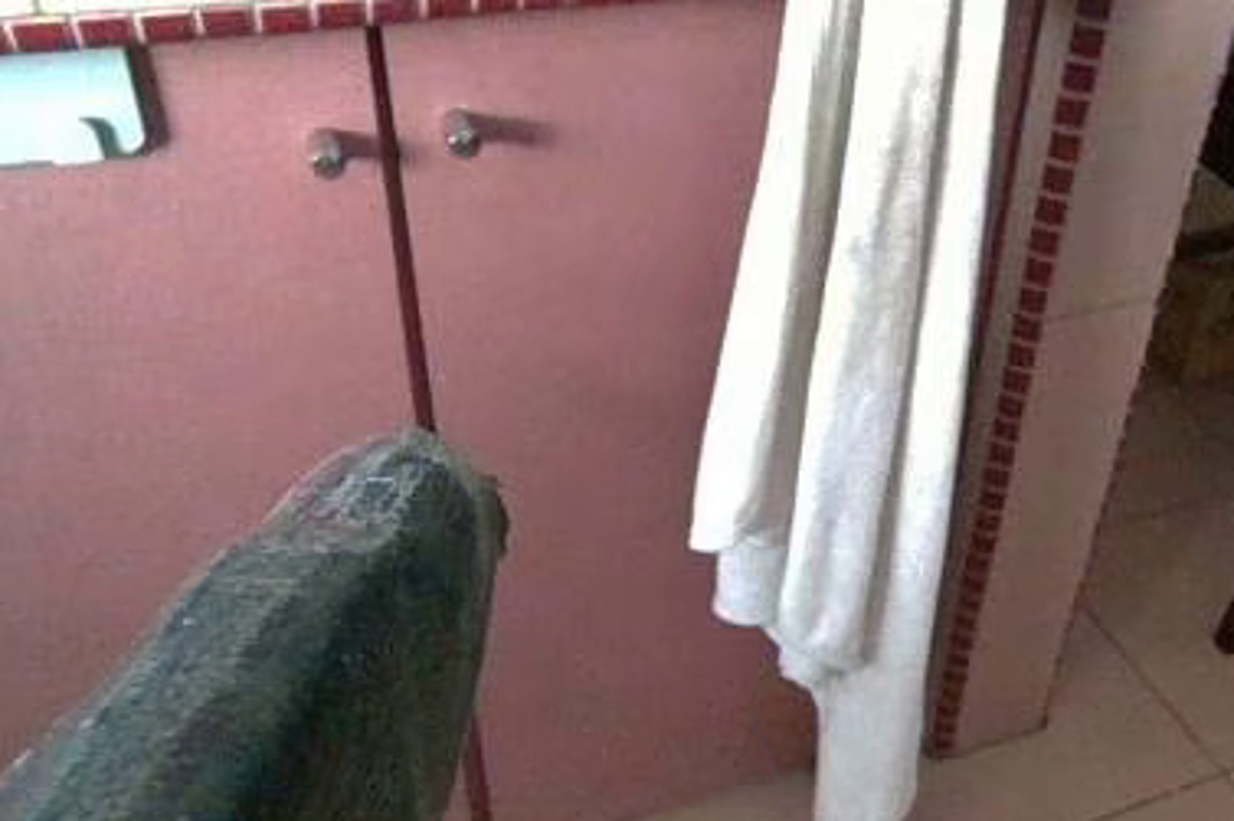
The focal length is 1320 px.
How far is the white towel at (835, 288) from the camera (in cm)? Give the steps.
True size ≈ 11.5 cm
Endpoints: (738, 276), (975, 307)
Size in the image = √((975 − 738)² + (307 − 276)²) = 239 px
Depth = focal length × true size ÷ size in the image = 1320 × 11.5 ÷ 239 = 63.5 cm
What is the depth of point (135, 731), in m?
0.063
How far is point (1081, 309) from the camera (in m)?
0.806
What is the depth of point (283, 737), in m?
0.065
